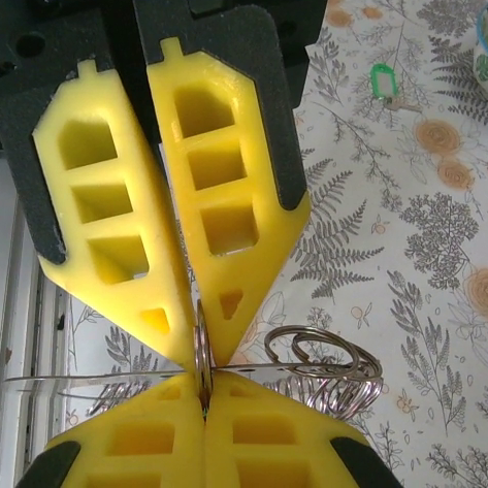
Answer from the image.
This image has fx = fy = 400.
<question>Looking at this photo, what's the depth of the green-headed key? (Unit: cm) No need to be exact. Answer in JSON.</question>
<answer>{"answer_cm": 39}</answer>
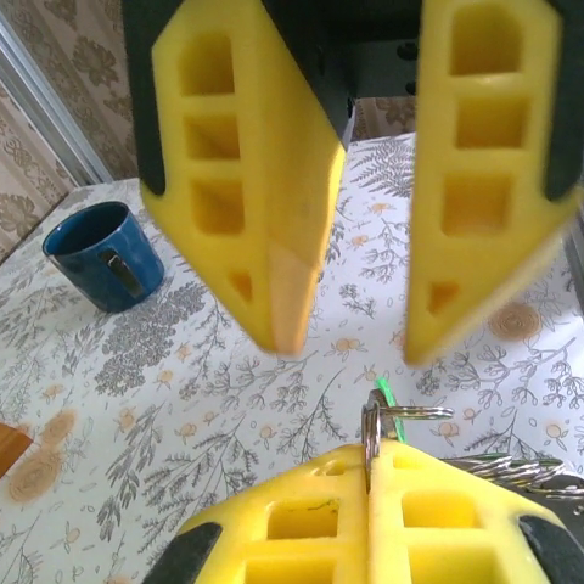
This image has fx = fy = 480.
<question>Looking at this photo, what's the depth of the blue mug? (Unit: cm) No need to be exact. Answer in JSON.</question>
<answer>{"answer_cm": 44}</answer>
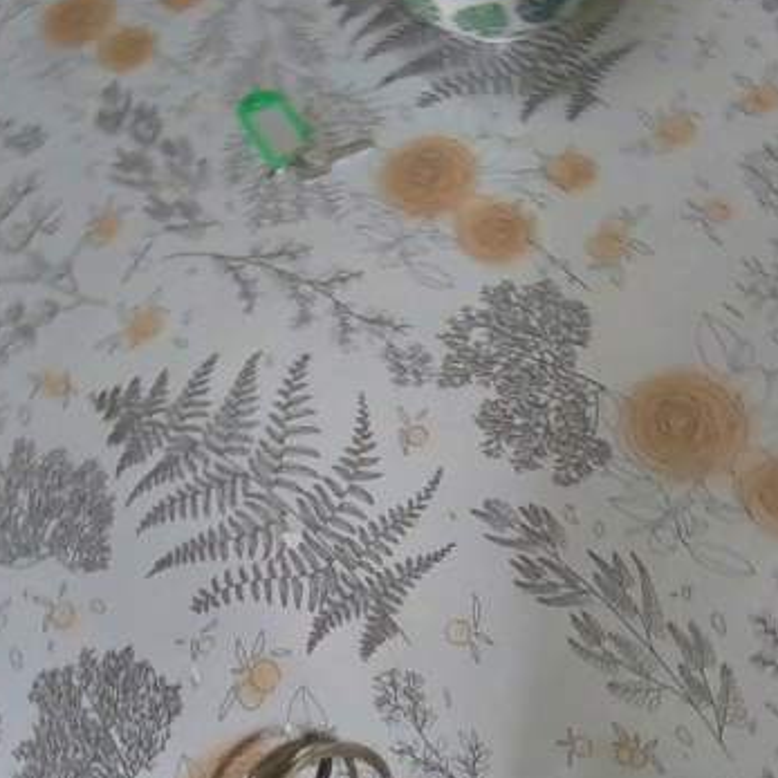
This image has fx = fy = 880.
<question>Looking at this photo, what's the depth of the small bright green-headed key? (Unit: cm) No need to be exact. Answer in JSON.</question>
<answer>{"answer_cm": 38}</answer>
